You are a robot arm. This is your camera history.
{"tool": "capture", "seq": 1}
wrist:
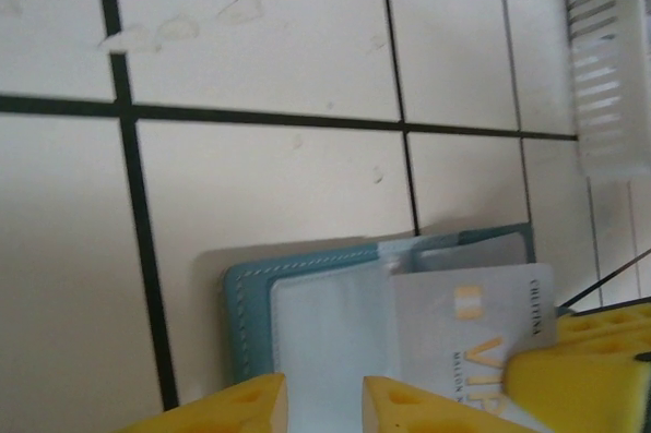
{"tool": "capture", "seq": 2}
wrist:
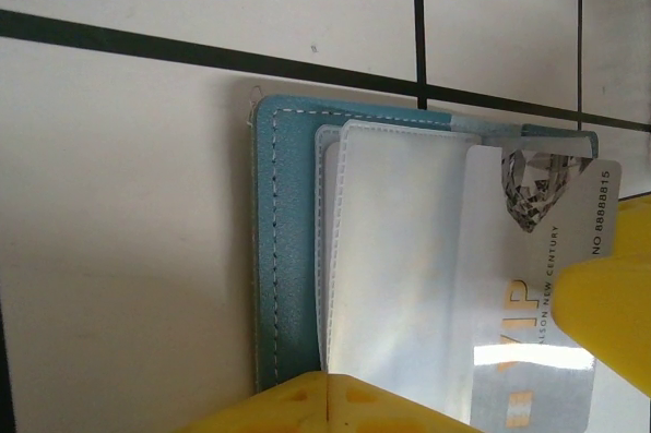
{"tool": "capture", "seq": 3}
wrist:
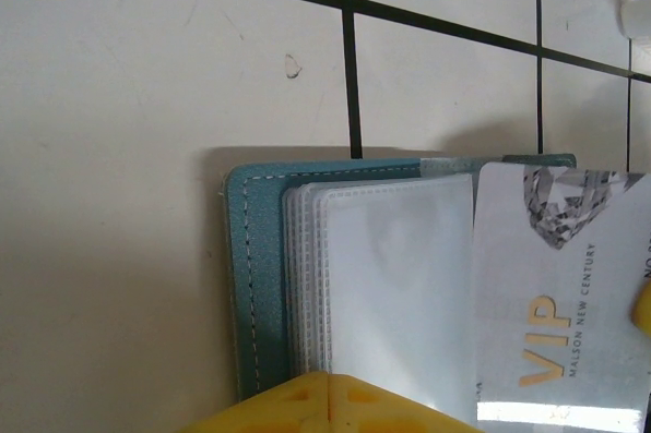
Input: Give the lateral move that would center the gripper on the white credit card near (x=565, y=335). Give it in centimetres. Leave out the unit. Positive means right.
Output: +7.1
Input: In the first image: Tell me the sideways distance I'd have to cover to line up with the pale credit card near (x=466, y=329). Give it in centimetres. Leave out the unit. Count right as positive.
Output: +4.8
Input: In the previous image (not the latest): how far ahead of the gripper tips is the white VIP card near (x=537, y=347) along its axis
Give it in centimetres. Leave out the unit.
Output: 2.7
